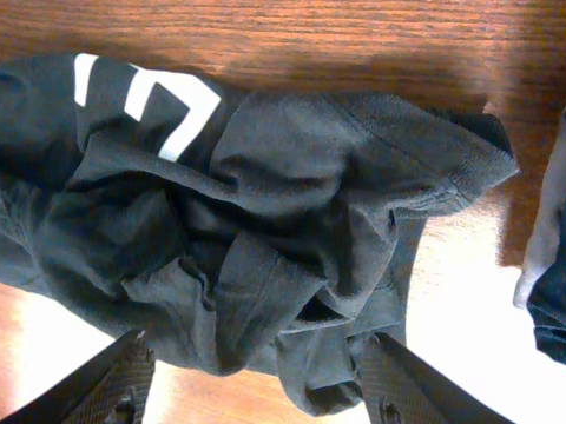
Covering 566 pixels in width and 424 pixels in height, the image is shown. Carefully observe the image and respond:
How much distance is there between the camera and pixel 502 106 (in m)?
0.174

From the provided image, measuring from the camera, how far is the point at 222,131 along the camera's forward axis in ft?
0.629

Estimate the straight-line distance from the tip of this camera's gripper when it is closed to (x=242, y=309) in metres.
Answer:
0.078

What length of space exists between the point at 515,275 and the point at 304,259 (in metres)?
0.110

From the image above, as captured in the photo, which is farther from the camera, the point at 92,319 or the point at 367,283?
the point at 92,319

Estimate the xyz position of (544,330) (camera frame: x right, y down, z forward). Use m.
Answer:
(0.098, 0.045, 0.151)

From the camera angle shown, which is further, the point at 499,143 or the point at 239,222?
the point at 239,222

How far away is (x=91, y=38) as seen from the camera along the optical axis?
0.211 meters

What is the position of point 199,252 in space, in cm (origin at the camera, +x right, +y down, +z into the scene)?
(-4.2, 2.1, 19.2)

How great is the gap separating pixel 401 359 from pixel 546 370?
0.626 ft

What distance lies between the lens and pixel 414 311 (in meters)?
0.222

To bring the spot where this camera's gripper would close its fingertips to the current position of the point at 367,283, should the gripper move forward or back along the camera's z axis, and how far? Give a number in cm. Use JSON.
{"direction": "forward", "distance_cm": 7.2}

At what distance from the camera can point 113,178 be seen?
206mm

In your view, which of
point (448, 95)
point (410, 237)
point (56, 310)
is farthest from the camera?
point (56, 310)

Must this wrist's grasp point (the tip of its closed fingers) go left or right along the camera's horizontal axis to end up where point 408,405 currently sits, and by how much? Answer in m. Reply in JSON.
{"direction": "right", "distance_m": 0.030}

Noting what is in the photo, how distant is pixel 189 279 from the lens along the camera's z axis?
6.66 inches

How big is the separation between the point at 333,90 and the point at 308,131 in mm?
33

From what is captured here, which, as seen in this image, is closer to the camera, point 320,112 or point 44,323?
point 320,112

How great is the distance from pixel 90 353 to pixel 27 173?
0.564 ft

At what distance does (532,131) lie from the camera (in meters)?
0.175

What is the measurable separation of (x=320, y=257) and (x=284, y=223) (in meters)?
0.024

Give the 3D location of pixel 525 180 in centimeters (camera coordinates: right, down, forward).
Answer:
(11.1, -1.4, 18.3)

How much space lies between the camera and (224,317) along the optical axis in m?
0.171

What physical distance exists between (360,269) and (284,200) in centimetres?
4.5

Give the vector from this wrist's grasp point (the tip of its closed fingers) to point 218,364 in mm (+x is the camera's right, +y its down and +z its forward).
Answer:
(-22, 35, 77)

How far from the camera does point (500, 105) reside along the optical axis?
0.174 m

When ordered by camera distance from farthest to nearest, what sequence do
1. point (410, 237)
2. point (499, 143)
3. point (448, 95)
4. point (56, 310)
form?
point (56, 310), point (410, 237), point (448, 95), point (499, 143)
